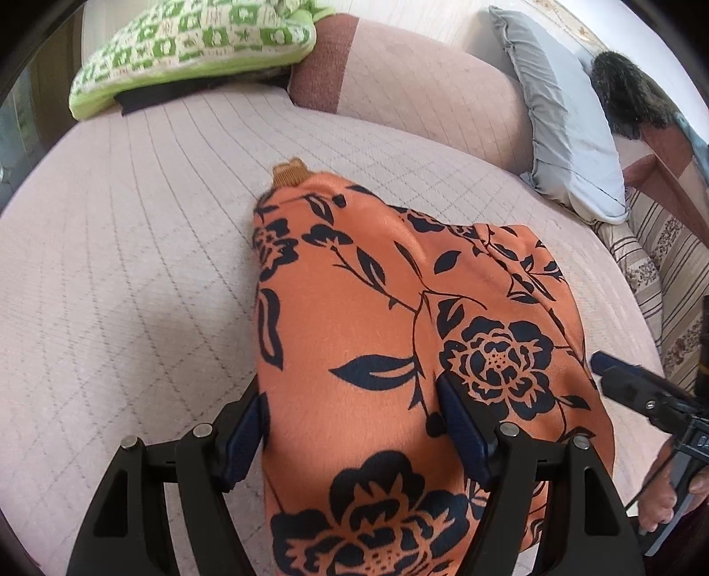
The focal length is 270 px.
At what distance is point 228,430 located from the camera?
0.236 feet

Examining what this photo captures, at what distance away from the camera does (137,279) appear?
160 millimetres

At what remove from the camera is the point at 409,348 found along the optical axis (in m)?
0.108

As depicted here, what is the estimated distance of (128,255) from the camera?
167mm

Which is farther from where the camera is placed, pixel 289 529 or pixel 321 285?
pixel 321 285

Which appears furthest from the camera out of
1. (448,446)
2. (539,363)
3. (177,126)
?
(177,126)

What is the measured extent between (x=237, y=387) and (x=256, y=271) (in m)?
0.087

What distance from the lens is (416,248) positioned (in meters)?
0.164

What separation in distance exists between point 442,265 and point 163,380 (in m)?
0.188

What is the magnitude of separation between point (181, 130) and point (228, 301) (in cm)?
30.7

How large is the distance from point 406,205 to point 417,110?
27.8 centimetres

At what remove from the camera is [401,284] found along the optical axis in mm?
133

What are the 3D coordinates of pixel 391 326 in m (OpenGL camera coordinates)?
(0.015, -0.009, -0.110)

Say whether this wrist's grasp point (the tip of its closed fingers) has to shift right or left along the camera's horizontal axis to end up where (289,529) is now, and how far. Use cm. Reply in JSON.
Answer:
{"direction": "left", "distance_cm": 2.2}

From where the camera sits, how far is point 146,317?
0.149 meters

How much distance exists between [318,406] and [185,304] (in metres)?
0.135

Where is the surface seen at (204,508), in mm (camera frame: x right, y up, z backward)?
(-35, -47, -43)

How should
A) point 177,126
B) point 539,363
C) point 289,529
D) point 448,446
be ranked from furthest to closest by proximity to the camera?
point 177,126, point 539,363, point 448,446, point 289,529

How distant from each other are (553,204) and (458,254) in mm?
546

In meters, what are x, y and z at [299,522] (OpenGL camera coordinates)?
(-0.018, -0.074, -0.070)

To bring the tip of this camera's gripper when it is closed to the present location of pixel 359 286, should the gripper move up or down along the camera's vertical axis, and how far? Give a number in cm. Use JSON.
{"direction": "up", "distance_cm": 4.3}

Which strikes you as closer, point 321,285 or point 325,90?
point 321,285

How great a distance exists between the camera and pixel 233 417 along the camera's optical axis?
0.078 m

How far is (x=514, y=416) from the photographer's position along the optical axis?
0.117m

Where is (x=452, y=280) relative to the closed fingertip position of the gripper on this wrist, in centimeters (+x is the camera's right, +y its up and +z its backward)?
(5.9, 5.0, -2.6)

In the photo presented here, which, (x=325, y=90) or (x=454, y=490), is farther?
(x=325, y=90)

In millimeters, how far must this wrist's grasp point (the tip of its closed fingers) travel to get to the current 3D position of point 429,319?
47
